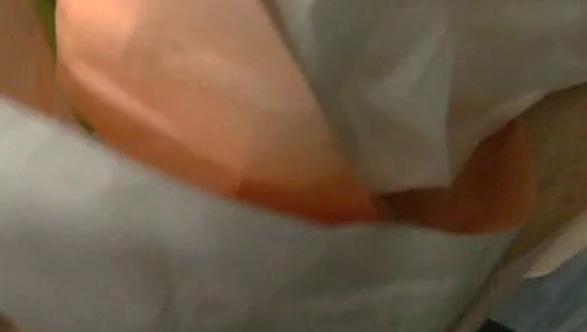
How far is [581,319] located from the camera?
13.6 cm

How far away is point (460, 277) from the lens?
7.8cm

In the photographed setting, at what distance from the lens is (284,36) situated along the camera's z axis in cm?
6.1

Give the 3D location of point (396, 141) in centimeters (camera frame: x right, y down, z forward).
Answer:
(0.9, -0.2, 7.0)

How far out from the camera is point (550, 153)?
0.308 feet

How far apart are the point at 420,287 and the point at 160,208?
0.03 m

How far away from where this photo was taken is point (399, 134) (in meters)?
0.07

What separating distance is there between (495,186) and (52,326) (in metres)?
0.05

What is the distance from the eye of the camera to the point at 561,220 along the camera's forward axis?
9.2 cm

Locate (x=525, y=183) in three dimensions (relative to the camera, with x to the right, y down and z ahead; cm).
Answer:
(2.4, 0.2, 8.2)

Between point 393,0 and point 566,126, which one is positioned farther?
point 566,126

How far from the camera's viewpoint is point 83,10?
6.4 centimetres

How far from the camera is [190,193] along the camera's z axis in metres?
0.06

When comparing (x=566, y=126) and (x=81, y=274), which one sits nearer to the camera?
(x=81, y=274)

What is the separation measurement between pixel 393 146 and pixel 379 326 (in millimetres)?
19

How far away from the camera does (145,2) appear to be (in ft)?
0.20

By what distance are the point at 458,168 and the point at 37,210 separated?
1.67 inches

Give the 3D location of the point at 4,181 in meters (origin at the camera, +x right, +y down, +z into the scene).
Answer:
(-0.027, 0.001, 0.065)

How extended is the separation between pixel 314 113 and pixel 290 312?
0.82 inches

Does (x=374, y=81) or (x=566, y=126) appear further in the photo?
(x=566, y=126)

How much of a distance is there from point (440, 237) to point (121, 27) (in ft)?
0.12
